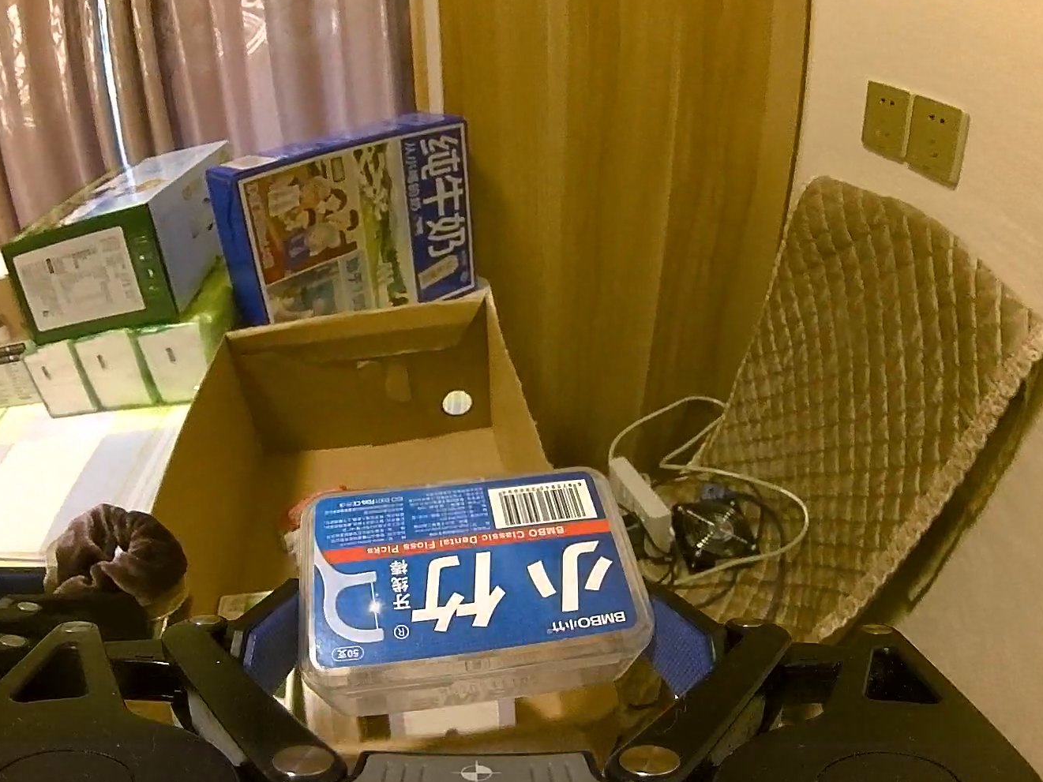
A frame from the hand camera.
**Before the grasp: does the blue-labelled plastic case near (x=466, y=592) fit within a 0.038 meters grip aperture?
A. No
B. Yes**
A. No

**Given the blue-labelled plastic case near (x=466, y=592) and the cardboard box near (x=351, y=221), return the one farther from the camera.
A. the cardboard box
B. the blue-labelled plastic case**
A. the cardboard box

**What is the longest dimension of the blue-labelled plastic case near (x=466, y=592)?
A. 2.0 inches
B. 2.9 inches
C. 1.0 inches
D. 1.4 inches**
B. 2.9 inches

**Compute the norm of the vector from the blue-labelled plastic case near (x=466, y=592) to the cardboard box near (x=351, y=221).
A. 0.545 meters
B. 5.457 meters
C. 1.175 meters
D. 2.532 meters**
A. 0.545 meters

